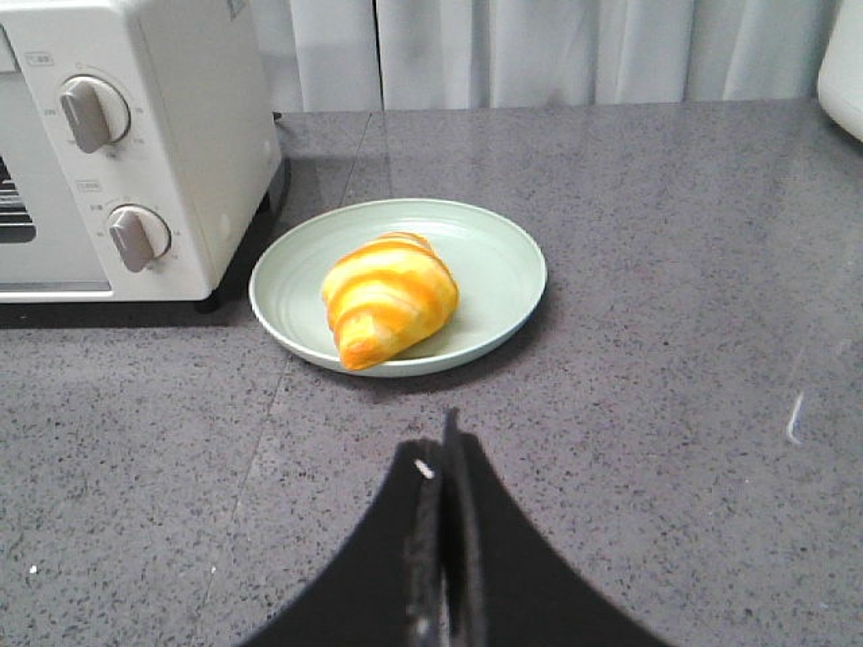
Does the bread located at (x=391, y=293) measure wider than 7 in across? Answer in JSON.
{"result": false}

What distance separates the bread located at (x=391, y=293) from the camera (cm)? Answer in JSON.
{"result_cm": 37.1}

